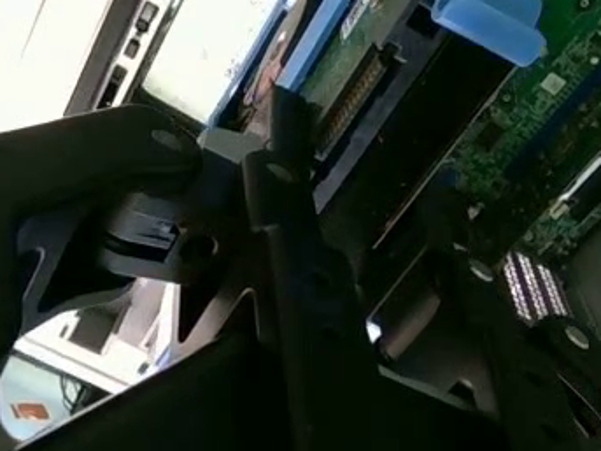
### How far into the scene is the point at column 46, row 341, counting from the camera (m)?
0.641

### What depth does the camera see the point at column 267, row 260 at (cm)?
9.2

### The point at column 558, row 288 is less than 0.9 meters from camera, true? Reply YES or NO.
YES

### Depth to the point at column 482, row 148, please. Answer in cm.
48.7

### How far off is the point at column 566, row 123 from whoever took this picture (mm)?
451

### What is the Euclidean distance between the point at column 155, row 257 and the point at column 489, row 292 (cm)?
5.5

